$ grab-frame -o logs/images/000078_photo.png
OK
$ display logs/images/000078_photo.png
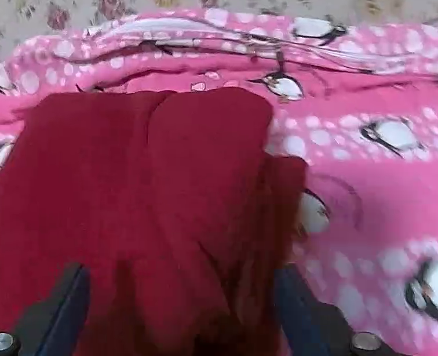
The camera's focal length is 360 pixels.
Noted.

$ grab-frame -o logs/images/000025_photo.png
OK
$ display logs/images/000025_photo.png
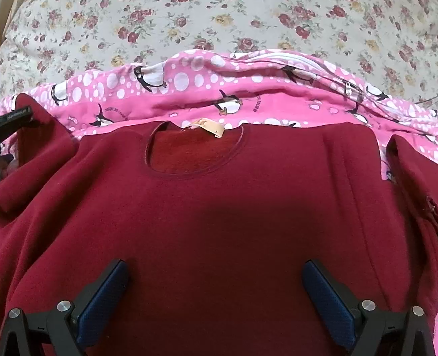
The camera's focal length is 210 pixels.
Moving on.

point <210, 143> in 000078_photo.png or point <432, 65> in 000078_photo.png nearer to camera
Point <210, 143> in 000078_photo.png is the nearer one.

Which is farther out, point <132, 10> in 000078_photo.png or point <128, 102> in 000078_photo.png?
Point <132, 10> in 000078_photo.png is the farther one.

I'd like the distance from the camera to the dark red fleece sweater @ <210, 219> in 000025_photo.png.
The camera is 5in from the dark red fleece sweater @ <210, 219> in 000025_photo.png.

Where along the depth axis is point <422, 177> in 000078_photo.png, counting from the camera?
That's 9in.

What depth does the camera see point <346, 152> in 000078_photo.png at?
The camera is 10in from point <346, 152> in 000078_photo.png.

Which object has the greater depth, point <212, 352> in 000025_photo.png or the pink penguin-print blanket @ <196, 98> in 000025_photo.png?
The more distant is the pink penguin-print blanket @ <196, 98> in 000025_photo.png.

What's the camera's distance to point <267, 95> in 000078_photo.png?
12in from the camera.

